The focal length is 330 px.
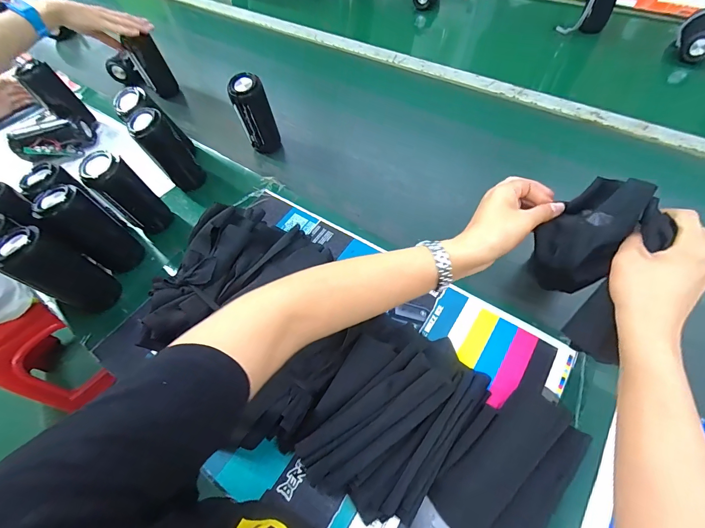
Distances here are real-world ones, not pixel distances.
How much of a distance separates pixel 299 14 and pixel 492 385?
1448 mm

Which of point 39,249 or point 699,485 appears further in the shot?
point 39,249

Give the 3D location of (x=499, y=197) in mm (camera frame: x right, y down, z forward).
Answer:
(162, -72, 362)

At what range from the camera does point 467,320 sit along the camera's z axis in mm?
461

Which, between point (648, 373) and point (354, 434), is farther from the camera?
point (354, 434)

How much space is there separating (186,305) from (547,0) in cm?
128.6

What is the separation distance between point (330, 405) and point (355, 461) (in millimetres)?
61

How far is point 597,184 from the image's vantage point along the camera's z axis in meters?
0.34

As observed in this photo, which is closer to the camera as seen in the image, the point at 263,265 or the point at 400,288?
the point at 400,288

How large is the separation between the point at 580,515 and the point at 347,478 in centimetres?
24.4

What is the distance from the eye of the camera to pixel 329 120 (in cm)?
71.3

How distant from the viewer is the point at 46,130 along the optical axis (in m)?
0.63

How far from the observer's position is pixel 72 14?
2.061 feet

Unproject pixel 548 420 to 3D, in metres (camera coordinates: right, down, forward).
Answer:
(0.219, 0.175, 0.367)

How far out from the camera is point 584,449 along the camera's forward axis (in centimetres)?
35.8

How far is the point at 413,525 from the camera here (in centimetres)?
34.5

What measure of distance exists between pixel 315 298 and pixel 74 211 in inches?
15.04

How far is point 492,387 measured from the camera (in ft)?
1.34

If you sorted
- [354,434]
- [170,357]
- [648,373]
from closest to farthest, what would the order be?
[170,357] → [648,373] → [354,434]

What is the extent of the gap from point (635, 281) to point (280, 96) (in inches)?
31.84

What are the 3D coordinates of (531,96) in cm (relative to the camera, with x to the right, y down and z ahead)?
(38.9, -36.3, 71.5)

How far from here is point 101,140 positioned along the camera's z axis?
71.2 cm

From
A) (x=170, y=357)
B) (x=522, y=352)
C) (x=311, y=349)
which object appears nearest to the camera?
(x=170, y=357)
